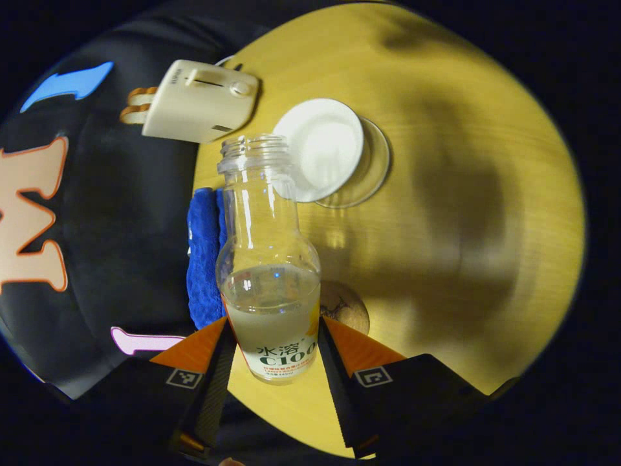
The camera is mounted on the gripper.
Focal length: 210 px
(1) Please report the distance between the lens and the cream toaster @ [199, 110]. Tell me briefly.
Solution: Approximately 199mm.
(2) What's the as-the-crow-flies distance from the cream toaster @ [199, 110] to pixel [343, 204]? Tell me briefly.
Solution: About 233mm apart.
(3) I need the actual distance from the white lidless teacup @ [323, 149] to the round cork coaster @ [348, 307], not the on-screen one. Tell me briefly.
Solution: Roughly 151mm.
